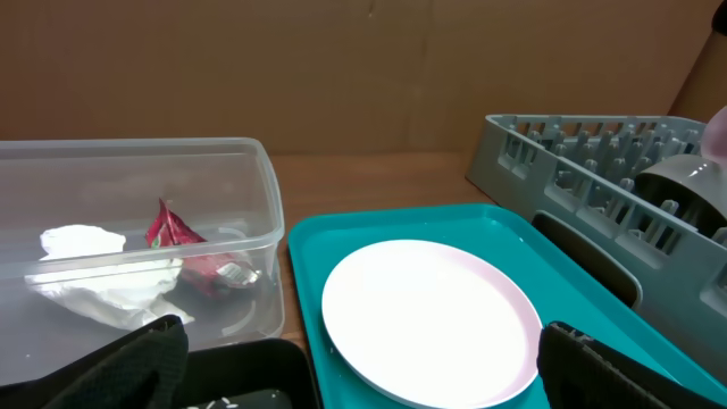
Operator: How far is the round white plate located at (429,318) from the end effector fingertips? (in cm) No need to be exact.
Robot: 24 cm
Operator: Gripper tips nearest to the red wrapper located at (170,227) or the white napkin located at (98,267)?
Robot: the white napkin
